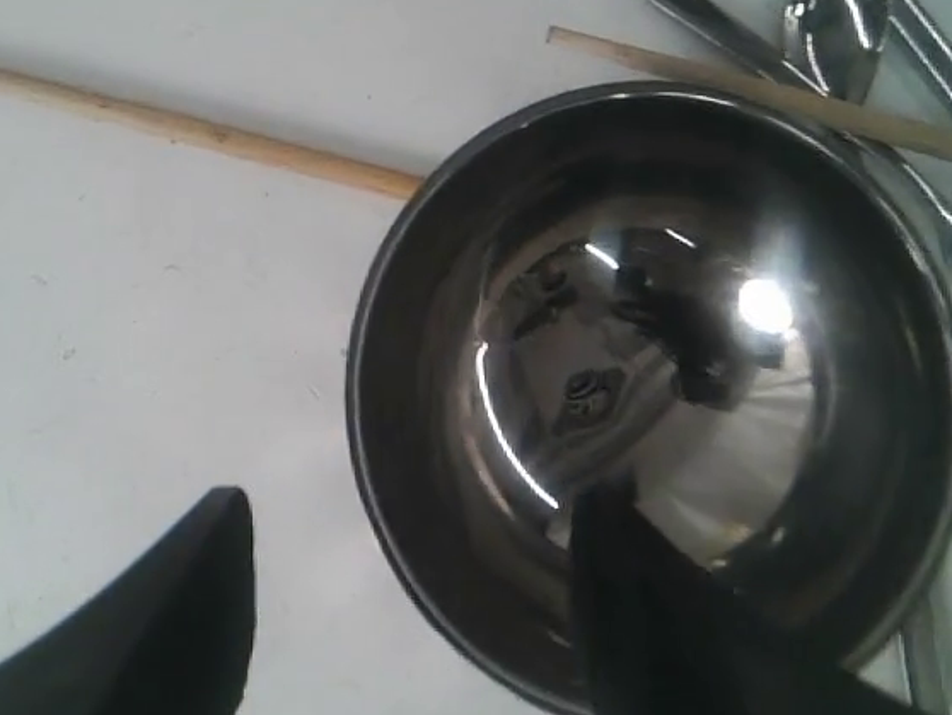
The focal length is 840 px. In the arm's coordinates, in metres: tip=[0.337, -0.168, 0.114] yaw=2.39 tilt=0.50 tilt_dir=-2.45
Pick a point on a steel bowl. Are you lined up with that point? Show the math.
Steel bowl: at (650, 280)
Going straight down, the gripper lands at: (397, 521)
Gap right in the picture ≈ 0.056 m
Gap up in the picture ≈ 0.050 m
Picture right, in the arm's axes = (cos(yaw), sin(yaw)) = (cos(2.39), sin(2.39)) = (-0.731, 0.683)
Picture up, in the arm's axes = (-sin(yaw), cos(yaw)) = (-0.683, -0.731)
Move = gap right · picture right + gap up · picture up = 0.056 · (-0.731, 0.683) + 0.050 · (-0.683, -0.731) = (-0.075, 0.002) m
New position = tip + move = (0.337, -0.168) + (-0.075, 0.002) = (0.262, -0.166) m
Distance to move = √((-0.075)² + 0.002²) = 0.075 m
Lined up (within 0.02 m)? 0.075 ≥ 0.02, so no
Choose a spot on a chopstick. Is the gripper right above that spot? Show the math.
Chopstick: at (905, 132)
Going straight down, the gripper lands at: (397, 521)
Gap right in the picture ≈ 0.140 m
Gap up in the picture ≈ 0.098 m
Picture right, in the arm's axes = (cos(yaw), sin(yaw)) = (cos(2.39), sin(2.39)) = (-0.731, 0.683)
Picture up, in the arm's axes = (-sin(yaw), cos(yaw)) = (-0.683, -0.731)
Move = gap right · picture right + gap up · picture up = 0.140 · (-0.731, 0.683) + 0.098 · (-0.683, -0.731) = (-0.169, 0.024) m
New position = tip + move = (0.337, -0.168) + (-0.169, 0.024) = (0.168, -0.144) m
Distance to move = √((-0.169)² + 0.024²) = 0.171 m
Lined up (within 0.02 m)? 0.171 ≥ 0.02, so no
